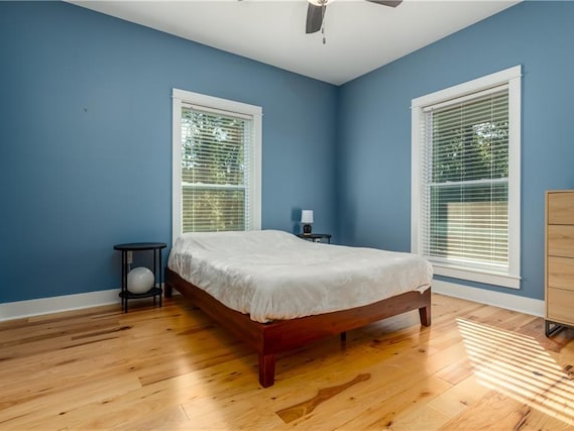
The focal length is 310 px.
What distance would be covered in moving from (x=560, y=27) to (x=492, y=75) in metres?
0.55

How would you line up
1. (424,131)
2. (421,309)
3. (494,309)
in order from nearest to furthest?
1. (421,309)
2. (494,309)
3. (424,131)

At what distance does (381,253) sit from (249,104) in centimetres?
254

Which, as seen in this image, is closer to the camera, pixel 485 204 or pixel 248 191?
pixel 485 204

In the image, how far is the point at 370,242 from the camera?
437 centimetres

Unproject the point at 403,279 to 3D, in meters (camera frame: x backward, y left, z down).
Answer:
(-2.27, -0.85, 0.47)

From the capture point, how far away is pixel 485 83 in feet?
10.3

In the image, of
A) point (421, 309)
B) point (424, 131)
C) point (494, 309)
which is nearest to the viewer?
point (421, 309)

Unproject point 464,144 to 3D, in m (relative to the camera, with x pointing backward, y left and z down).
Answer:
(-3.44, -1.96, -0.78)

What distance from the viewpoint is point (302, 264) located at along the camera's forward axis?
2206 mm

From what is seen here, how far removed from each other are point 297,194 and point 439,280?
209cm

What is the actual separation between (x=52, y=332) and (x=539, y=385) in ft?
10.5

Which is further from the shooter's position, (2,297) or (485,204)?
(485,204)

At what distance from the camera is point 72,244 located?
2867 millimetres

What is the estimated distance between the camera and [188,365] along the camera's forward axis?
1.86m

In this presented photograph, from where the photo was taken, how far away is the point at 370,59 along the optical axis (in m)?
4.00

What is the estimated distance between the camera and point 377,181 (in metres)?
4.27

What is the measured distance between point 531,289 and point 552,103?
5.44ft

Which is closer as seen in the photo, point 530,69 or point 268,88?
point 530,69

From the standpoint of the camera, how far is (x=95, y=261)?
2.98 meters

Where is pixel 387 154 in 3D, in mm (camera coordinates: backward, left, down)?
(-4139, -1345, -809)

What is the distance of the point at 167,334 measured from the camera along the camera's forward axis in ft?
7.65

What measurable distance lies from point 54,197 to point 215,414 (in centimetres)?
250
